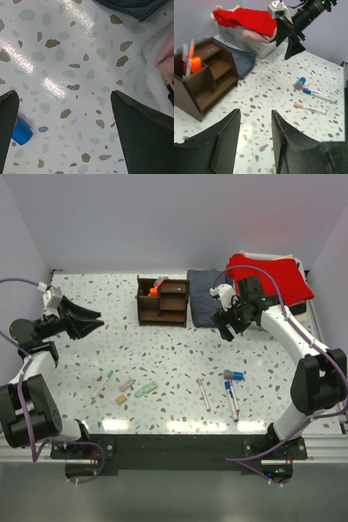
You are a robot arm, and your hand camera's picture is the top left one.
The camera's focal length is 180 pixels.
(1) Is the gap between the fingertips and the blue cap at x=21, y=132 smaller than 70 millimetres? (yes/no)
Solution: No
